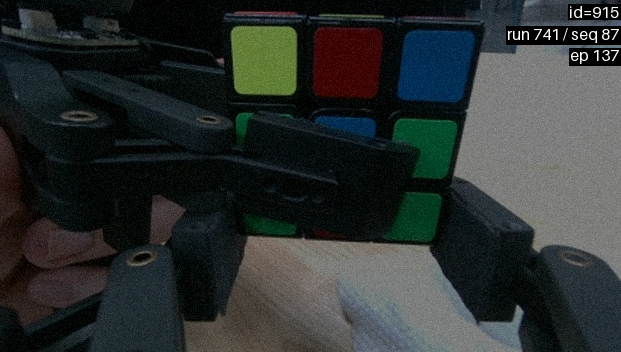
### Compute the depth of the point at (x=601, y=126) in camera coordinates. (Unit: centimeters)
26

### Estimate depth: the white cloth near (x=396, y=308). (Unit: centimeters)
17

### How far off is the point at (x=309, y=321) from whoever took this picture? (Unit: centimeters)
17

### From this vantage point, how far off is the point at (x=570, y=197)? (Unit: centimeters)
21

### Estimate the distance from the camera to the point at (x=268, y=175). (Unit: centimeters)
7

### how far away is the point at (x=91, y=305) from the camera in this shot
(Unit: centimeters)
6

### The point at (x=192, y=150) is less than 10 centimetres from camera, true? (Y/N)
Y

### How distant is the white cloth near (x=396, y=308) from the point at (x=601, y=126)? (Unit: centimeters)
25

